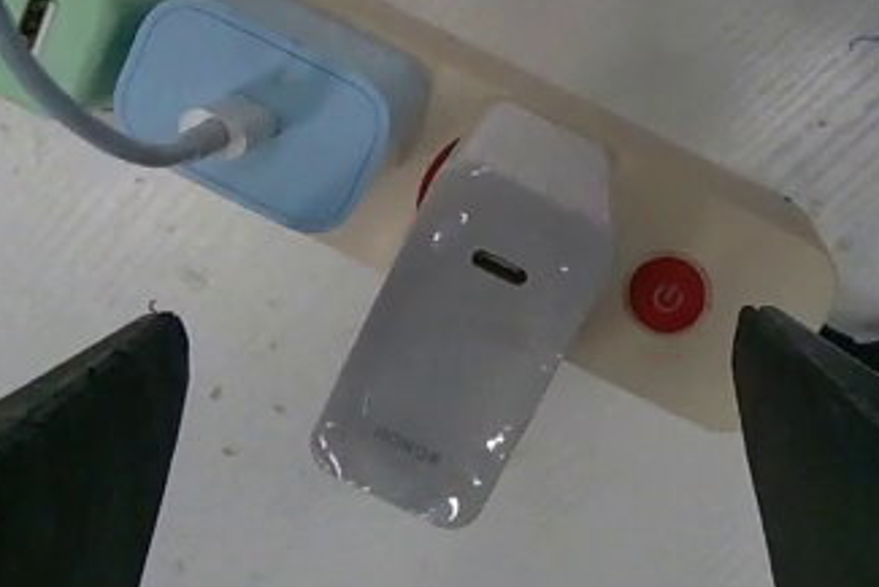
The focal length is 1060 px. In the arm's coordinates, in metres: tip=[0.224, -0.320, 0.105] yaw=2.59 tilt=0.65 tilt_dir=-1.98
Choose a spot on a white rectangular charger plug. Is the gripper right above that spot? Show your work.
White rectangular charger plug: at (463, 342)
Going straight down, the gripper lands at: (467, 307)
Gap right in the picture ≈ 0.000 m
Gap up in the picture ≈ -0.005 m
Picture right, in the arm's axes = (cos(yaw), sin(yaw)) = (cos(2.59), sin(2.59)) = (-0.852, 0.524)
Picture up, in the arm's axes = (-sin(yaw), cos(yaw)) = (-0.524, -0.852)
Move = gap right * picture right + gap up * picture up = 0.000 * (-0.852, 0.524) + (-0.005) * (-0.524, -0.852) = (0.003, 0.004) m
Target = tip + move = (0.224, -0.320) + (0.003, 0.004) = (0.227, -0.316) m
Length of the move = sqrt(0.003^2 + 0.004^2) = 0.005 m
Lined up (within 0.02 m)? 0.005 < 0.02, so yes
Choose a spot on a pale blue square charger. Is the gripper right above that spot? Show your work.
Pale blue square charger: at (274, 106)
Going straight down, the gripper lands at: (467, 307)
Gap right in the picture ≈ -0.032 m
Gap up in the picture ≈ 0.027 m
Picture right, in the arm's axes = (cos(yaw), sin(yaw)) = (cos(2.59), sin(2.59)) = (-0.852, 0.524)
Picture up, in the arm's axes = (-sin(yaw), cos(yaw)) = (-0.524, -0.852)
Move = gap right * picture right + gap up * picture up = -0.032 * (-0.852, 0.524) + 0.027 * (-0.524, -0.852) = (0.013, -0.040) m
Target = tip + move = (0.224, -0.320) + (0.013, -0.040) = (0.237, -0.360) m
Length of the move = sqrt(0.013^2 + (-0.040)^2) = 0.042 m
Lined up (within 0.02 m)? 0.042 >= 0.02, so no
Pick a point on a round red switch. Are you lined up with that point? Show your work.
Round red switch: at (663, 293)
Going straight down, the gripper lands at: (467, 307)
Gap right in the picture ≈ 0.031 m
Gap up in the picture ≈ -0.016 m
Picture right, in the arm's axes = (cos(yaw), sin(yaw)) = (cos(2.59), sin(2.59)) = (-0.852, 0.524)
Picture up, in the arm's axes = (-sin(yaw), cos(yaw)) = (-0.524, -0.852)
Move = gap right * picture right + gap up * picture up = 0.031 * (-0.852, 0.524) + (-0.016) * (-0.524, -0.852) = (-0.018, 0.030) m
Target = tip + move = (0.224, -0.320) + (-0.018, 0.030) = (0.206, -0.290) m
Length of the move = sqrt((-0.018)^2 + 0.030^2) = 0.035 m
Lined up (within 0.02 m)? 0.035 >= 0.02, so no
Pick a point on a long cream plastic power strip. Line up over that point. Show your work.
Long cream plastic power strip: at (761, 255)
Going straight down, the gripper lands at: (467, 307)
Gap right in the picture ≈ 0.050 m
Gap up in the picture ≈ -0.008 m, ignoring height (the point only appears above the landing spot because of the viewpoint)
Picture right, in the arm's axes = (cos(yaw), sin(yaw)) = (cos(2.59), sin(2.59)) = (-0.852, 0.524)
Picture up, in the arm's axes = (-sin(yaw), cos(yaw)) = (-0.524, -0.852)
Move = gap right * picture right + gap up * picture up = 0.050 * (-0.852, 0.524) + (-0.008) * (-0.524, -0.852) = (-0.038, 0.033) m
Target = tip + move = (0.224, -0.320) + (-0.038, 0.033) = (0.186, -0.287) m
Length of the move = sqrt((-0.038)^2 + 0.033^2) = 0.050 m
Lined up to begin with (within 0.02 m)? 0.050 >= 0.02, so no
